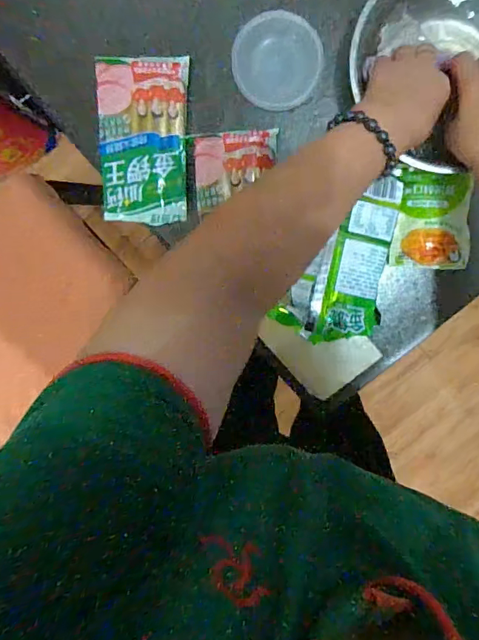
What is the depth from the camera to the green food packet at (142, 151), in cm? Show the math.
Edge pixels: (142, 57), (142, 224)
Physical size across the view ≈ 19.3 cm
Size in pixels = 224 - 57 = 167 px
Focal length ≈ 440 px
Depth = focal length * physical size / size in pixels = 440 * 19.3 / 167 = 50.9 cm
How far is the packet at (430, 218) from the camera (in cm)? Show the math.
Edge pixels: (432, 172), (432, 270)
Physical size across the view ≈ 11.6 cm
Size in pixels = 270 - 172 = 98 px
Depth = focal length * physical size / size in pixels = 440 * 11.6 / 98 = 52.1 cm
